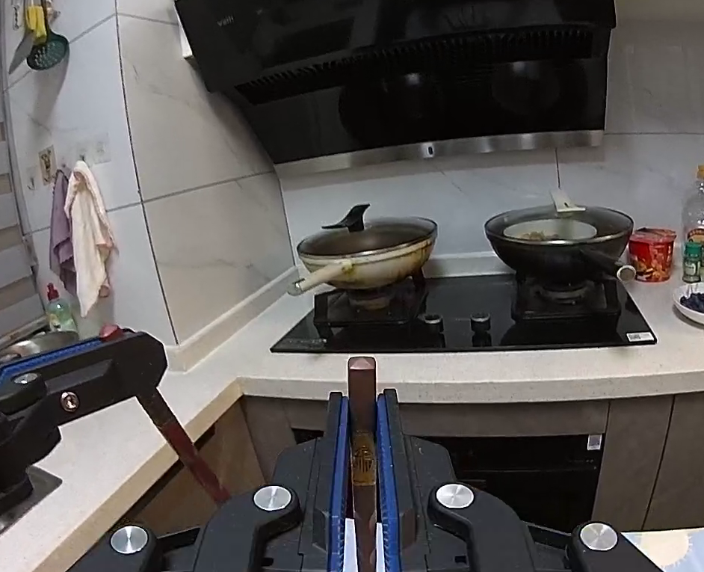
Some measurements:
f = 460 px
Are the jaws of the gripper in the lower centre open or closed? Closed around a slender brown object.
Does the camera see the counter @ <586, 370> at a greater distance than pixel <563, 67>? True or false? False.
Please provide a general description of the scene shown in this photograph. The photograph shows a kitchen with a pale countertop, light tiled walls and two covered pans resting on a black cooktop. Towels and utensils hang on the left, while containers and a bowl stand toward the right. Black mechanical jaws with blue inner surfaces occupy the foreground.
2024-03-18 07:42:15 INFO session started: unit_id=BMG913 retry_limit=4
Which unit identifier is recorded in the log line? The recorded unit identifier is BMG913.
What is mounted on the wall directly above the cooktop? A black range hood is mounted on the wall above the cooktop.
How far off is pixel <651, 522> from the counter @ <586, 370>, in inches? Roughly 16.1 inches.
